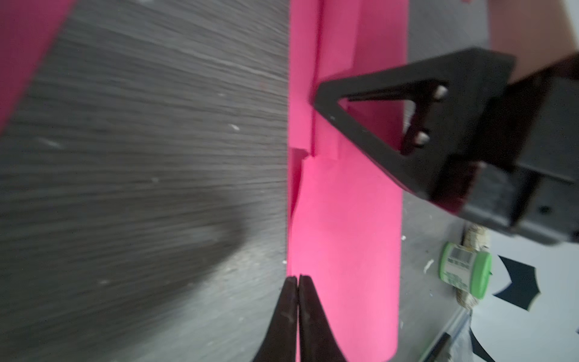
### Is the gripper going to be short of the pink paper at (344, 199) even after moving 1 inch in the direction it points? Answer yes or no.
yes

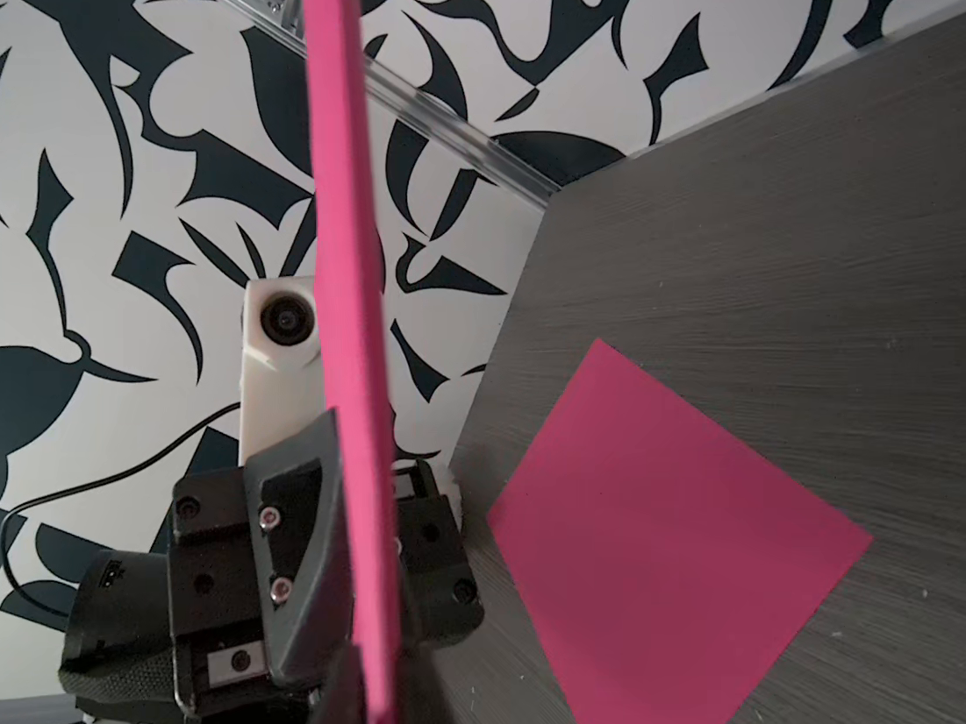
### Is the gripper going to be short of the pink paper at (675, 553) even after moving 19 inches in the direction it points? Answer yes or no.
no

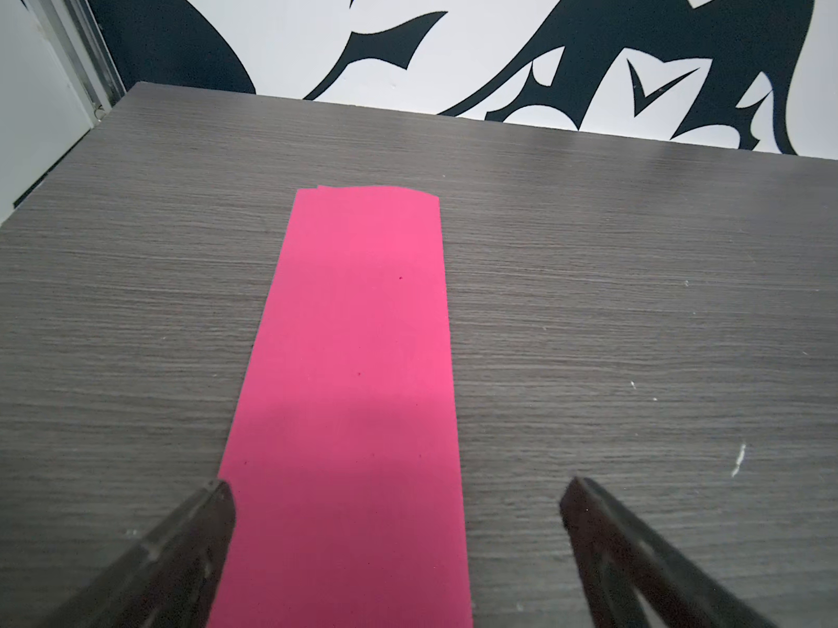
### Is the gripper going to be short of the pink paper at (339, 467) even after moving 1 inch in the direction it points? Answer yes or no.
yes

